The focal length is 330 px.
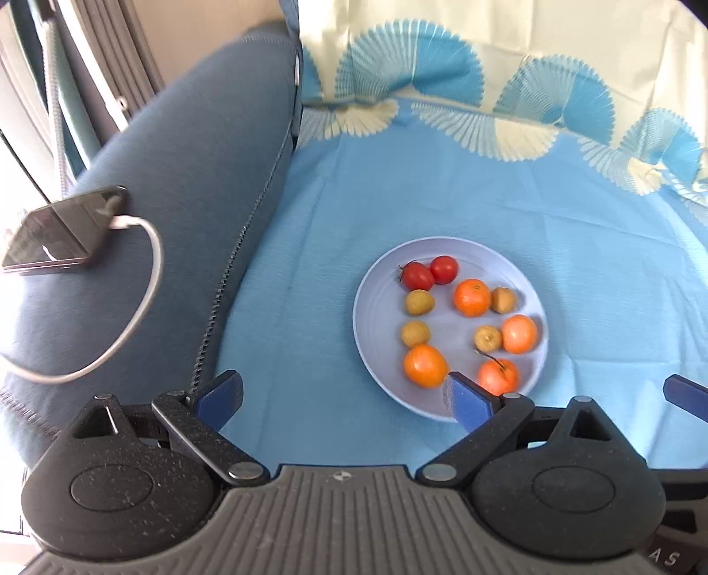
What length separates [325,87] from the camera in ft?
1.58

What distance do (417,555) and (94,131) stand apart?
2.792 feet

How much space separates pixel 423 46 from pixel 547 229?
351 millimetres

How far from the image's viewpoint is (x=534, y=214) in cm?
39.0

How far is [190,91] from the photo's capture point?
12.74 inches

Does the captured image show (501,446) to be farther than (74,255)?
No

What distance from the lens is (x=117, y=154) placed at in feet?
0.83

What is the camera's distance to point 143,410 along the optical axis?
3.39 inches

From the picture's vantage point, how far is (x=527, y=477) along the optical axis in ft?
0.17

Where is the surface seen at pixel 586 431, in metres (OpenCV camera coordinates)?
(0.074, 0.042, 0.075)

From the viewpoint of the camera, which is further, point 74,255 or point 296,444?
point 296,444

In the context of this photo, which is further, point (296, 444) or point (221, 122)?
point (221, 122)

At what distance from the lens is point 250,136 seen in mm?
353

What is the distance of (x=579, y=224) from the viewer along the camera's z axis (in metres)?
0.38

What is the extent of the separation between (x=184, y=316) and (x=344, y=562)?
0.850 ft

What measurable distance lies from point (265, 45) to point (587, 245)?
0.59 meters

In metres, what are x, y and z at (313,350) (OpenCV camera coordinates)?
(-0.030, 0.052, 0.308)

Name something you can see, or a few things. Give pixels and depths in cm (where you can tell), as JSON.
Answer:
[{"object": "window", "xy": [18, 133]}, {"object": "blue cloth", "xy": [443, 199], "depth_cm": 40.8}, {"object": "dark blue cushion", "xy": [186, 186], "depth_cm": 26.5}, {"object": "phone", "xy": [58, 235]}, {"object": "white cable", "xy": [153, 285]}]
